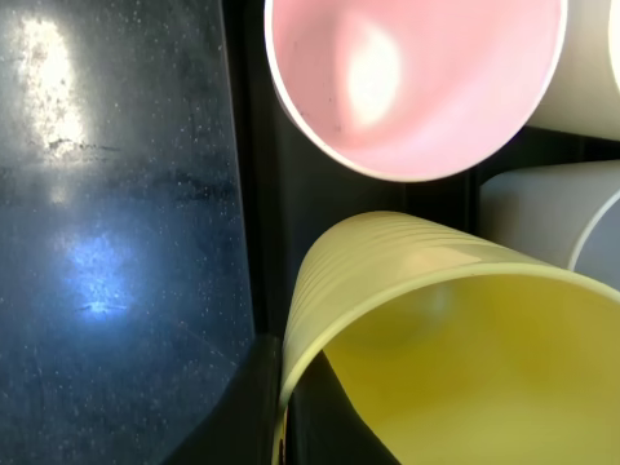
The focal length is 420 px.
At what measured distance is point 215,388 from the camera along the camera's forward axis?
210 mm

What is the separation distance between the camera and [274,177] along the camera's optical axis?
0.636ft

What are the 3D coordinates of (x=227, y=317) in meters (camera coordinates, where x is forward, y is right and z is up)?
(0.203, -0.041, -0.042)

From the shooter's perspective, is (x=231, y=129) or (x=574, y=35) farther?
(x=231, y=129)

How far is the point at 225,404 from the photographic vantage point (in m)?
0.067

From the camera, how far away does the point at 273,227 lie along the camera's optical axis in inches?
7.81

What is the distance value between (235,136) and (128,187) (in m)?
0.054

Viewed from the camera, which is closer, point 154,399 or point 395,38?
point 395,38

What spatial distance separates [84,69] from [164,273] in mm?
96

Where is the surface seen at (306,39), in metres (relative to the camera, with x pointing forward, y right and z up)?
(0.179, -0.002, 0.082)

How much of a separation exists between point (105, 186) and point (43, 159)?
0.029m

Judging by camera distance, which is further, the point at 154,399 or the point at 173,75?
the point at 154,399

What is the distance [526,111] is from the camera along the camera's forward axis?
11.3cm

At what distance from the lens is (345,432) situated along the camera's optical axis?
0.202ft

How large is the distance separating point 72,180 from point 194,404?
12.5 centimetres

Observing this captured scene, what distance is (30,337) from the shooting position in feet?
0.605

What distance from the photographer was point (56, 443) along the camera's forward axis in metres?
0.197

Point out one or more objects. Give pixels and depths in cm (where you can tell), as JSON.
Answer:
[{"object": "pink cup", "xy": [413, 78], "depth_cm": 18.0}, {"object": "yellow cup", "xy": [465, 349]}]
